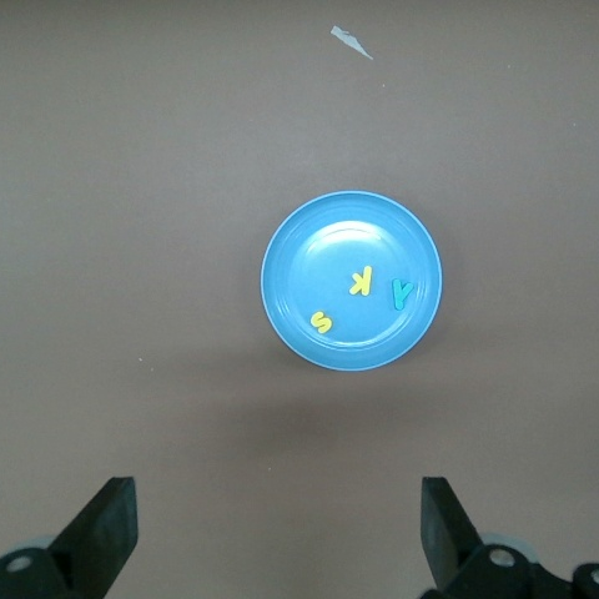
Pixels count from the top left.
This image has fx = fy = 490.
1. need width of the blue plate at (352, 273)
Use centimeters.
Around 19.7 cm across.
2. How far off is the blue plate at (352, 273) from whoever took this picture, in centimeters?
54.4 cm, roughly.
